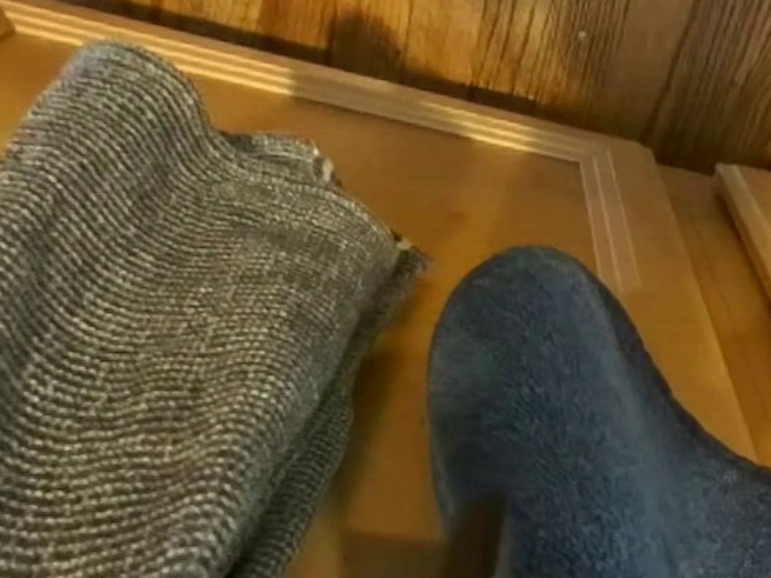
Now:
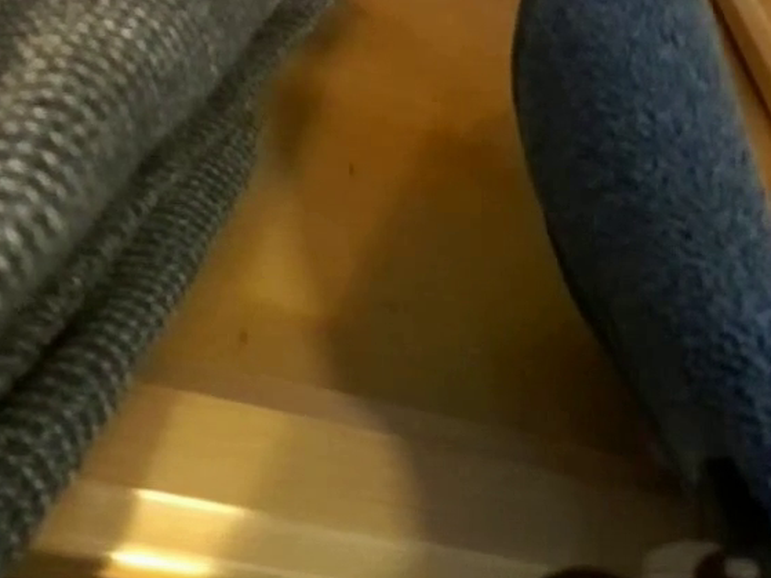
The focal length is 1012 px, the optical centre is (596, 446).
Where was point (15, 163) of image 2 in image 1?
[210, 494]
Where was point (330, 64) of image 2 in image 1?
[410, 326]
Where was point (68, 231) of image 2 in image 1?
[237, 526]
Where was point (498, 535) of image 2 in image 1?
out of view
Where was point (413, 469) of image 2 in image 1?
out of view
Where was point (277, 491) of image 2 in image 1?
out of view
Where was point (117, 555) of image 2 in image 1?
out of view
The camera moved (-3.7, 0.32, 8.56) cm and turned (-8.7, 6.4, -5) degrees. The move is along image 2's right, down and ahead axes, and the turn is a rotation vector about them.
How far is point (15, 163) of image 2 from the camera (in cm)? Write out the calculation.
In image 1: (210, 494)
Lens distortion: small
Corrected for the turn = (210, 494) rotated by (8.7, -6.4, 5) degrees = (75, 297)
Shift in y = 297 − 163 = 134 px
Pixels from centre = 297 − 446 = -149 px
Depth = (focal length × move down − pixels from centre × move ahead) ÷ shift = (1012 × 0.32 − (-149) × 8.56) ÷ 134 = (323.84 − (-1275.44)) ÷ 134 = 1599.28 ÷ 134 = 11.9 cm
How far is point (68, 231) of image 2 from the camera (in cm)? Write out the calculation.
In image 1: (237, 526)
Lens distortion: small
Corrected for the turn = (237, 526) rotated by (8.7, -6.4, 5) degrees = (104, 334)
Shift in y = 334 − 231 = 103 px
Pixels from centre = 334 − 446 = -112 px
Depth = (focal length × move down − pixels from centre × move ahead) ÷ shift = (1012 × 0.32 − (-112) × 8.56) ÷ 103 = (323.84 − (-958.72)) ÷ 103 = 1282.56 ÷ 103 = 12.5 cm
